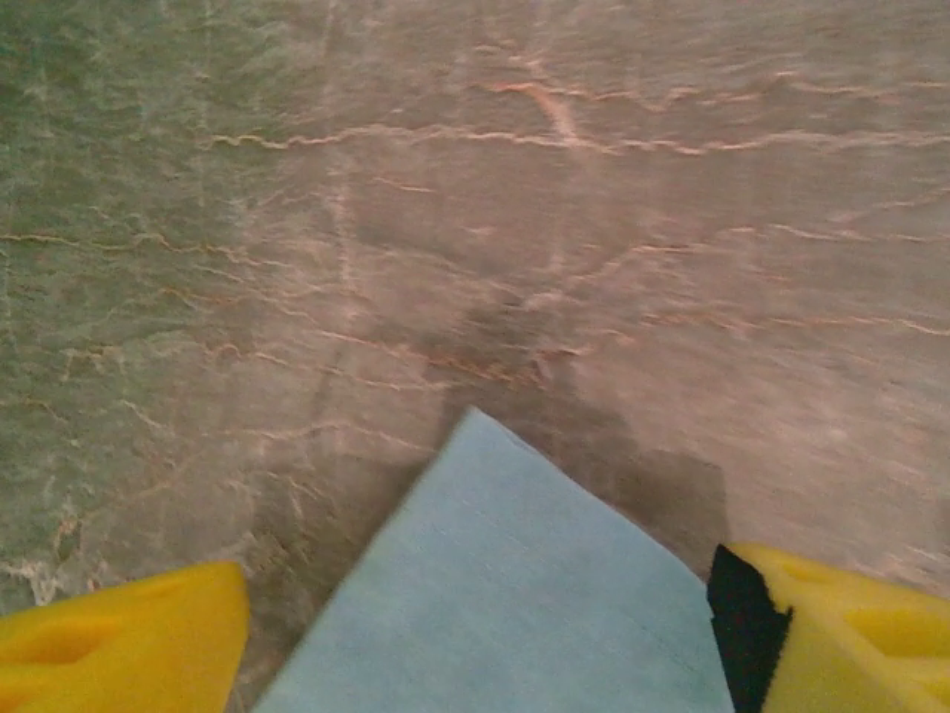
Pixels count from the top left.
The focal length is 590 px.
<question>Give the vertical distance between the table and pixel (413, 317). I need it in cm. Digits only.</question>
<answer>0.0</answer>
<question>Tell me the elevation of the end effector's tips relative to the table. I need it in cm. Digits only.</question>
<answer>1.8</answer>
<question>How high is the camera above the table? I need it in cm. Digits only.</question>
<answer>11.1</answer>
